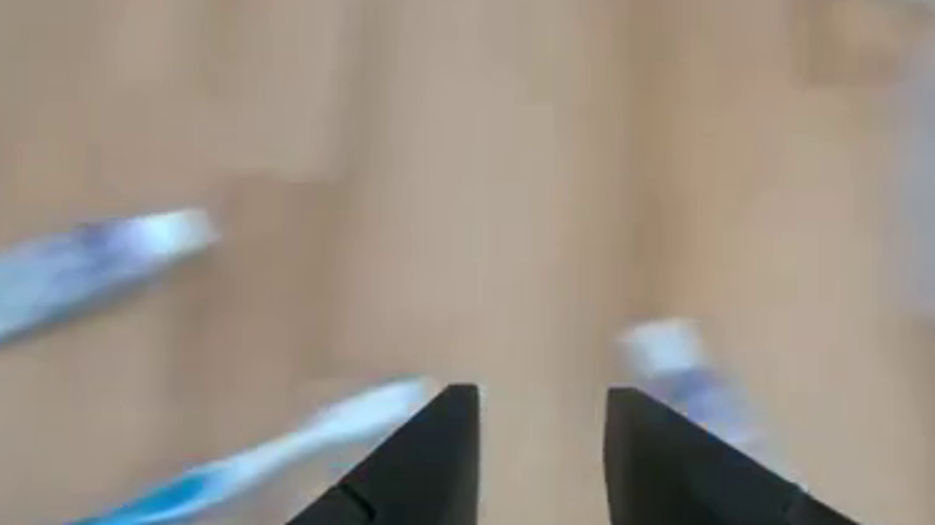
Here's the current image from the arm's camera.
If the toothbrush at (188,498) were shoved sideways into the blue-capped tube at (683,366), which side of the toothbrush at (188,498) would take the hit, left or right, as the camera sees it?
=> right
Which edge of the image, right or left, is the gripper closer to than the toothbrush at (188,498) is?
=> right
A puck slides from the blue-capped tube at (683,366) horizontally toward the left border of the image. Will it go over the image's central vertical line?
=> yes
